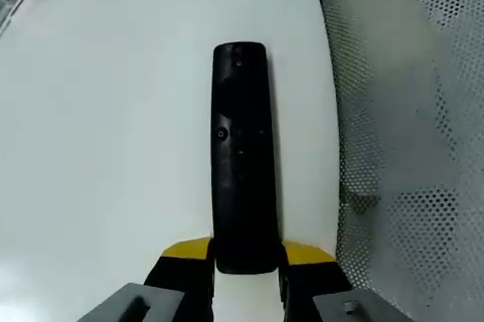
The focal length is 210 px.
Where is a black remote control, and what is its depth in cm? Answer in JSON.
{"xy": [247, 245], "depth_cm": 10.2}
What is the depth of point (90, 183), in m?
0.133
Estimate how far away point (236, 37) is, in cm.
15.6
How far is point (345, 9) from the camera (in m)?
0.157
